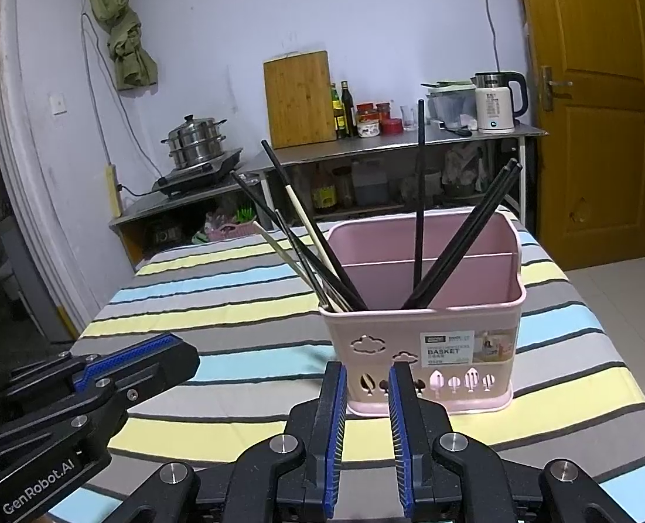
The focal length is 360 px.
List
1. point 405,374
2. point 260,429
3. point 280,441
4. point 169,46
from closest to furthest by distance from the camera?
point 280,441, point 405,374, point 260,429, point 169,46

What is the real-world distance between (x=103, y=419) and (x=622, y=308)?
5.788ft

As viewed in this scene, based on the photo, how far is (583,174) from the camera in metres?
1.28

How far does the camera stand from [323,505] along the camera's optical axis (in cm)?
6.3

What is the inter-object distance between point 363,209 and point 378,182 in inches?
5.82

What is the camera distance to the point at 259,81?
1.60 m

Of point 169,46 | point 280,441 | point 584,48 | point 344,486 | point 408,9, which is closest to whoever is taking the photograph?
point 280,441

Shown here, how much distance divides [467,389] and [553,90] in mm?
1444

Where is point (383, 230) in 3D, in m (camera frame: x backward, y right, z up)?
(-0.314, 0.053, 0.027)

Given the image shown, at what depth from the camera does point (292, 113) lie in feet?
5.26

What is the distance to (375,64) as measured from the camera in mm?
1504

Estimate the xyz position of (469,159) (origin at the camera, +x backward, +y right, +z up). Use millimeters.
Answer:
(-1495, 654, 474)

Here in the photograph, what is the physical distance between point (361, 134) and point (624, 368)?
145.2 centimetres

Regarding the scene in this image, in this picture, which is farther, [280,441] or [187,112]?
[187,112]

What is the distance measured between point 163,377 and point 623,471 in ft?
1.02

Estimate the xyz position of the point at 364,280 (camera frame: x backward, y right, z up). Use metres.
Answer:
(-0.284, 0.033, -0.015)

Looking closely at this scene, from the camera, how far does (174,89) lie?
1622 mm

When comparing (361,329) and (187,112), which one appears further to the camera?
(187,112)

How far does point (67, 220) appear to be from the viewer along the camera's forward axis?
1.19 meters

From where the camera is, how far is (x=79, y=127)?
4.022ft

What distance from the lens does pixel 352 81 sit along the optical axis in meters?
1.55

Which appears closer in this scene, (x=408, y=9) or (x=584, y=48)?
(x=584, y=48)

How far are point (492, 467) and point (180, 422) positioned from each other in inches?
13.61
